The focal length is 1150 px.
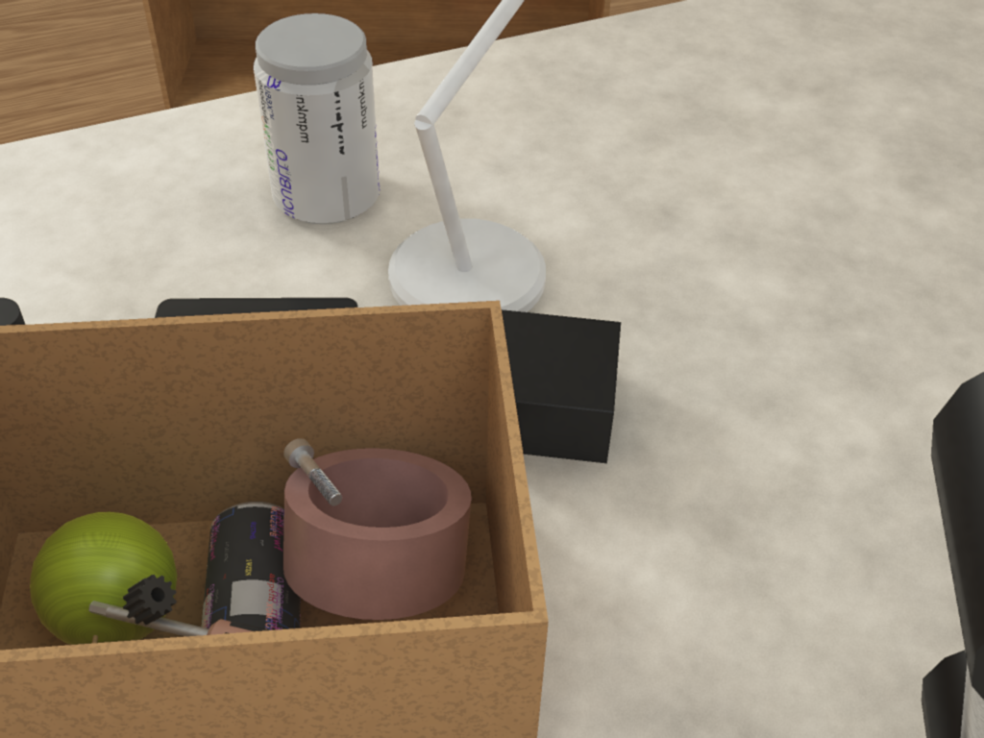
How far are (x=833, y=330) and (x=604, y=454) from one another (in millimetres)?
224

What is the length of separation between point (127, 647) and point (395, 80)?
2.406 feet

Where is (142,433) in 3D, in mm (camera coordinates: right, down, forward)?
(-199, 37, 658)

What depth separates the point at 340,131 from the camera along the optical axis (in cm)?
87.1

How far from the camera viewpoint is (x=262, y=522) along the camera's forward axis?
0.655m

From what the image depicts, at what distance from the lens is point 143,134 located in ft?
3.343

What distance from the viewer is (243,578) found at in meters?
0.627

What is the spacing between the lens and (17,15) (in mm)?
2970

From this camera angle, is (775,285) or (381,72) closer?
(775,285)

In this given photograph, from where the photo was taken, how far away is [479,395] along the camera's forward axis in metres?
0.662

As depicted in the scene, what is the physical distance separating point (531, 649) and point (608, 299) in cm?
42.6

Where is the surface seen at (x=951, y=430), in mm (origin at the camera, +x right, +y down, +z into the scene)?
(150, 20, 377)

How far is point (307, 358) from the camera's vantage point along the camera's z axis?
2.061 feet

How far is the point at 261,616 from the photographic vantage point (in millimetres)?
612

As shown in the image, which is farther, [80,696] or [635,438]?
[635,438]

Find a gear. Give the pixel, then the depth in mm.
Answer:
(149, 600), 577 mm

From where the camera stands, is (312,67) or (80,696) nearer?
(80,696)

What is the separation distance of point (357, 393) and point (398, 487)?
0.061 m
